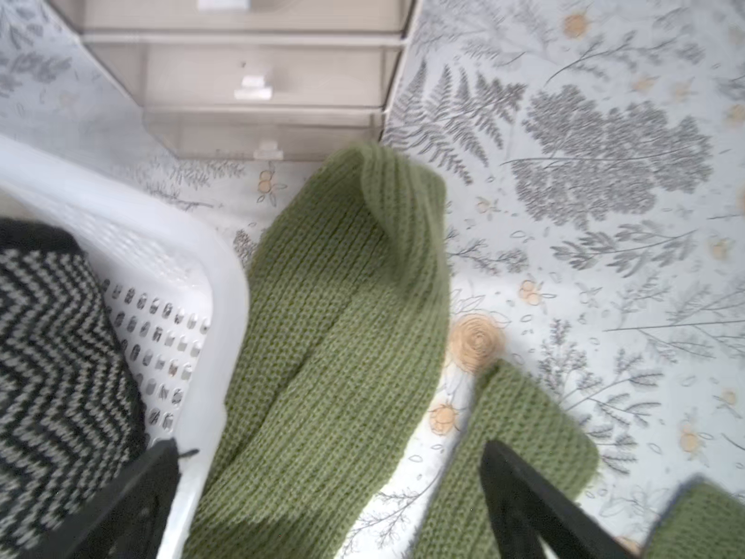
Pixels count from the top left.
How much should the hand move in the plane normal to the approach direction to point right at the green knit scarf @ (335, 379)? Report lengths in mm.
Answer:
right: 3, down: 70
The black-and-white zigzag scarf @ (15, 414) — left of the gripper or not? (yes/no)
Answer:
yes
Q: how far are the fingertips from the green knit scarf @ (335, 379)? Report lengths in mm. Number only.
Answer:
127
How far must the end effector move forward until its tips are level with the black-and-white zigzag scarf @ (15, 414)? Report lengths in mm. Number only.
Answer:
37
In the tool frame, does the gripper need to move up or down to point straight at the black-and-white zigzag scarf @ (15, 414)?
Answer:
down
